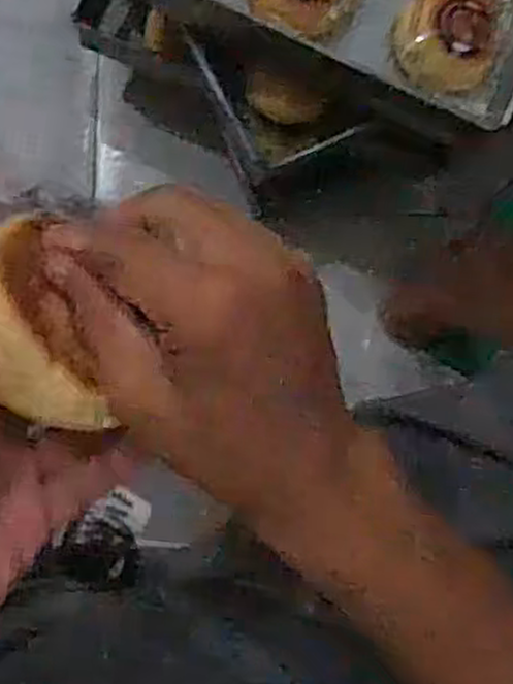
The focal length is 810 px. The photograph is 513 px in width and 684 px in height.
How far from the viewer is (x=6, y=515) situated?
0.316m

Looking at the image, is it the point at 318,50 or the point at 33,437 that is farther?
the point at 318,50

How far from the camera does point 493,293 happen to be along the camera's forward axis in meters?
0.941

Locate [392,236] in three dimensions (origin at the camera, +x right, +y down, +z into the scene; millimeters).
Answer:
(149, -118, 898)

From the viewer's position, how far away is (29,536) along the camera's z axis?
0.324m

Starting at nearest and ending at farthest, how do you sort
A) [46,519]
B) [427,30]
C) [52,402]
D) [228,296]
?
1. [228,296]
2. [52,402]
3. [46,519]
4. [427,30]

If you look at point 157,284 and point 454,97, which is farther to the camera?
point 454,97

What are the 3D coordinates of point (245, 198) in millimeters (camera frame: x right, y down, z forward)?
(-14, -166, 920)

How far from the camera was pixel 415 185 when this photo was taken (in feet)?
2.884

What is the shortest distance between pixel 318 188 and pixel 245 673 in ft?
1.945

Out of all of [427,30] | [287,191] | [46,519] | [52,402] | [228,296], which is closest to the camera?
[228,296]

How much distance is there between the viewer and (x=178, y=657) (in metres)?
0.412

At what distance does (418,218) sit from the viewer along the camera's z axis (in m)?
0.889

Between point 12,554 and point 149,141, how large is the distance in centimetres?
70.3

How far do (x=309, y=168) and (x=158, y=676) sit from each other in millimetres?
604

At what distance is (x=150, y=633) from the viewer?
1.406 feet

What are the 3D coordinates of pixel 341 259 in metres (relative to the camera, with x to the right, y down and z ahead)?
(0.094, -0.095, 0.914)

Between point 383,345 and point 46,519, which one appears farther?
point 383,345

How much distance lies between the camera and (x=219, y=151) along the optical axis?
92.7 centimetres

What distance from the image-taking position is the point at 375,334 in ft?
3.045

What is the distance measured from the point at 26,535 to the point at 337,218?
2.105ft

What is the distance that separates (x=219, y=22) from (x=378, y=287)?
1.137 ft

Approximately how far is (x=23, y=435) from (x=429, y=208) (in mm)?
651
